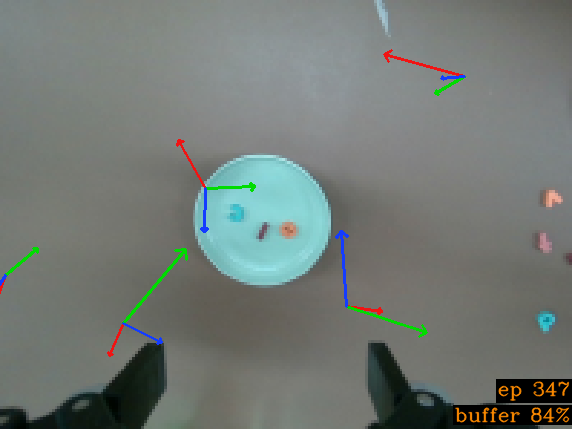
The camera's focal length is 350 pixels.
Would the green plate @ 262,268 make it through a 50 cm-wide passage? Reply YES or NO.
YES
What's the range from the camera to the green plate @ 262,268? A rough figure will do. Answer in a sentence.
I'd estimate 54 cm.
